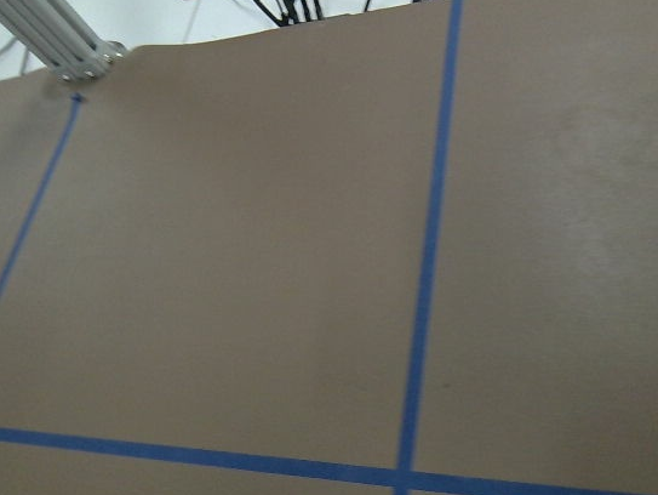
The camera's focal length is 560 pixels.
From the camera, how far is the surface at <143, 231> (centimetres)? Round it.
48 centimetres
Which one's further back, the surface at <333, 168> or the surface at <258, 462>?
The surface at <333, 168>
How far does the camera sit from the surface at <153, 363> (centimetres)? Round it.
42 centimetres
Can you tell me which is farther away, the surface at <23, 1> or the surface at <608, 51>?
The surface at <23, 1>
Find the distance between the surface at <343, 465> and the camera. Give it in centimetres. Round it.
34 centimetres
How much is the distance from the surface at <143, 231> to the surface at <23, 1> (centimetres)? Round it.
26 centimetres
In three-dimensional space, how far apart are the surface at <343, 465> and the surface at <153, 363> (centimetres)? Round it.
17 centimetres
